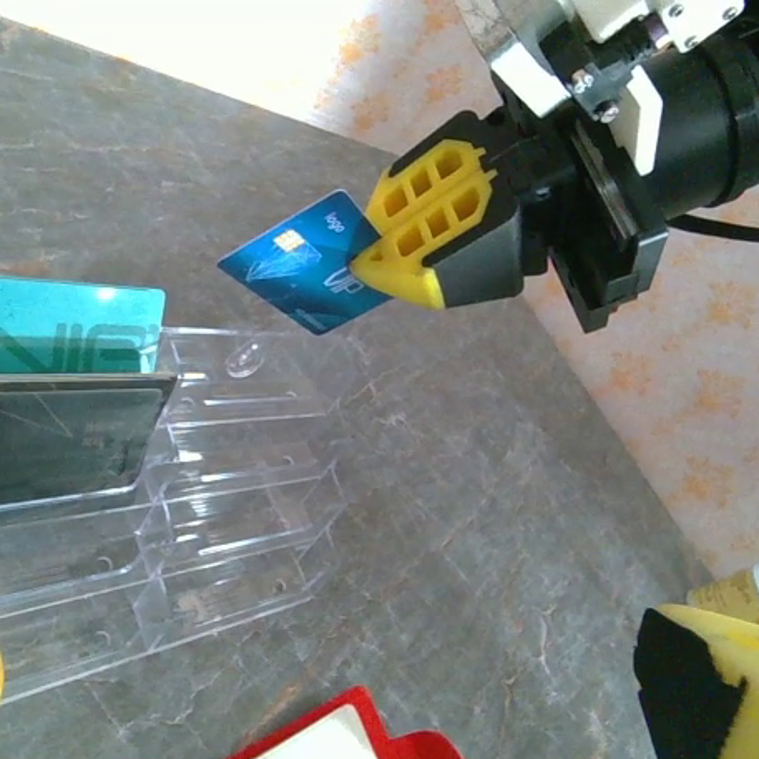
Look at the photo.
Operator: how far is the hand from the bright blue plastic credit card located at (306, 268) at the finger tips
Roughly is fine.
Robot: 18 cm
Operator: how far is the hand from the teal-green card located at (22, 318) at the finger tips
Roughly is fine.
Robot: 17 cm
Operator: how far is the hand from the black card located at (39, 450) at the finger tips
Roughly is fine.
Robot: 16 cm
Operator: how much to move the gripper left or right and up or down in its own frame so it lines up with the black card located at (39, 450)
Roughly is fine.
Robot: left 10 cm, down 4 cm
